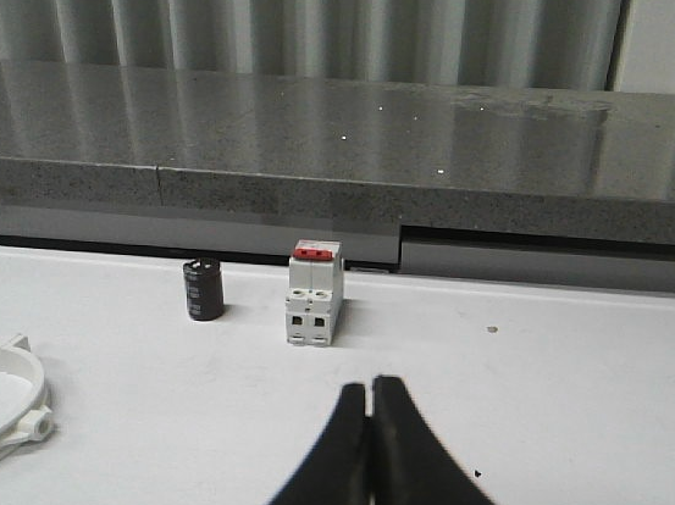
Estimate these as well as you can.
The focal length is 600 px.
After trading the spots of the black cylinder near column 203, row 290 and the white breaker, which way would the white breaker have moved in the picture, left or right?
Left.
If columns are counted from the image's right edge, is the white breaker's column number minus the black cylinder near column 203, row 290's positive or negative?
Negative.
